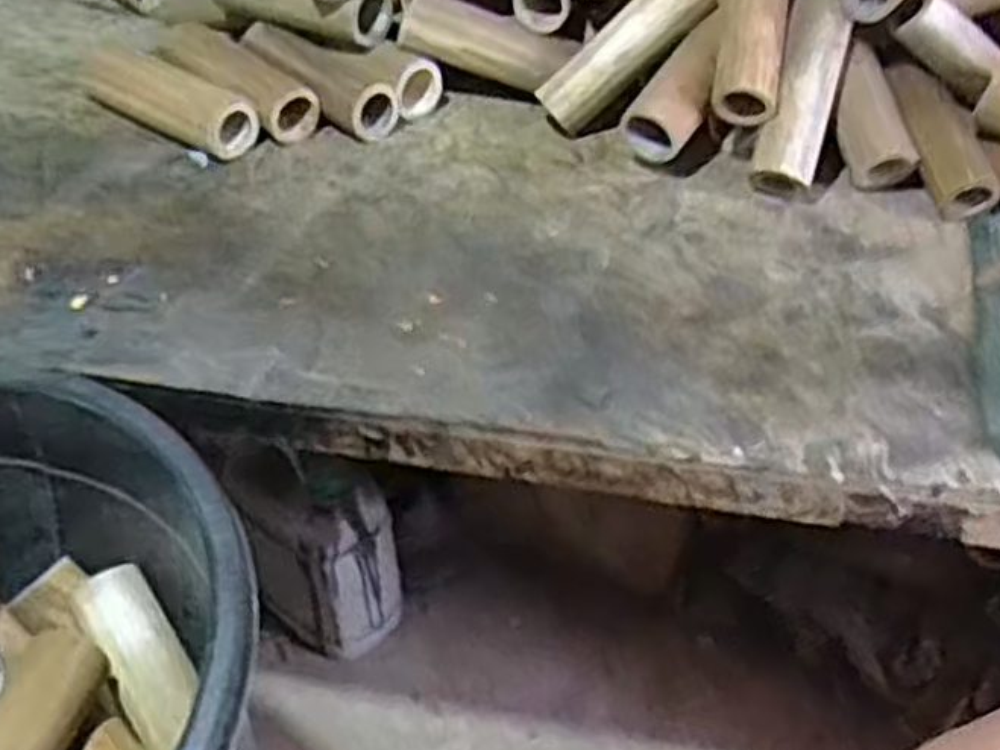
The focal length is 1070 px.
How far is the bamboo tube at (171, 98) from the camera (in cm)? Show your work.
Edge pixels: (84, 64), (257, 143)
Real size ≈ 17.0 cm
Apparent size = √((257 − 84)² + (143 − 64)²) = 190 px
Distance from the camera = focal length × real size ÷ apparent size = 1070 × 17.0 ÷ 190 = 95.7 cm
